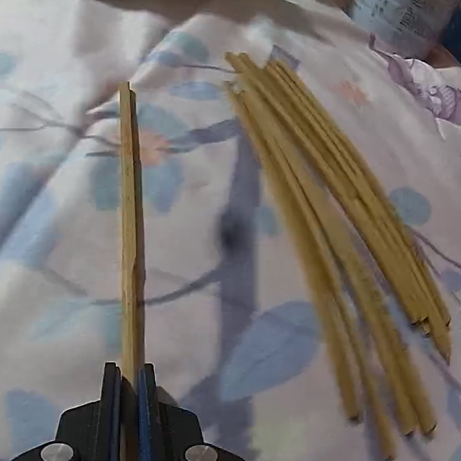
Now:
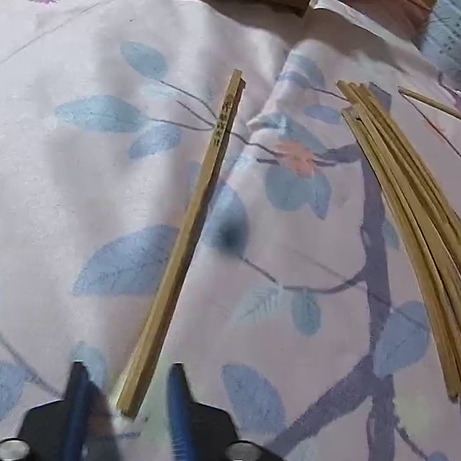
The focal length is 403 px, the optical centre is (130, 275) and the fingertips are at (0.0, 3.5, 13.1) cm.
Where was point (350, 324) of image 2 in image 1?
[187, 339]
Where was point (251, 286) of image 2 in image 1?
[48, 302]
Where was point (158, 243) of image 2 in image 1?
out of view
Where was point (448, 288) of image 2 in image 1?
[350, 279]
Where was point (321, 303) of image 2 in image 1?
[145, 315]
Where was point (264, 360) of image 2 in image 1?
[56, 386]
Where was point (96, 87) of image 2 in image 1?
out of view
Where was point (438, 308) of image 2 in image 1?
[333, 305]
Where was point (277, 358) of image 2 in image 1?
[74, 384]
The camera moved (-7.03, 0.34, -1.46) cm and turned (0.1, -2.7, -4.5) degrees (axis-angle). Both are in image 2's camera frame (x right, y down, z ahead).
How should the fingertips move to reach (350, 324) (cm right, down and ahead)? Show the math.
In image 1: (187, 339)
Lens distortion: too large to triangulate
Estimated depth ≈ 15.5 cm
Right of the camera ≈ 9.5 cm
Down from the camera ≈ 2.1 cm
Offset = (right, down, depth) - fingertips = (9.5, 2.1, 15.5) - (0.0, 3.5, 13.1) = (9.5, -1.4, 2.4) cm
Between the fingers? no
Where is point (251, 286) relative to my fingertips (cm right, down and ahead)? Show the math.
In image 1: (48, 302)
Lens distortion: small
Without the rotation = (48, 302) rotated by (-0.1, 2.7, 4.5) degrees = (66, 297)
Disparity in x = 66 - 251 = -185 px
Pixels from centre = 66 - 130 = -64 px
Depth = (focal length * move right - pixels from centre * move ahead) / disparity = (403 * (-7.03) - (-64) * (-1.46)) / (-185) = (-2833.09 - 93.44) / (-185) = -2926.53 / (-185) = 15.8 cm
Right of the camera ≈ 4.9 cm
Down from the camera ≈ 0.5 cm
Offset = (right, down, depth) - fingertips = (4.9, 0.5, 15.8) - (0.0, 3.5, 13.1) = (4.9, -3.0, 2.7) cm
Between the fingers? no
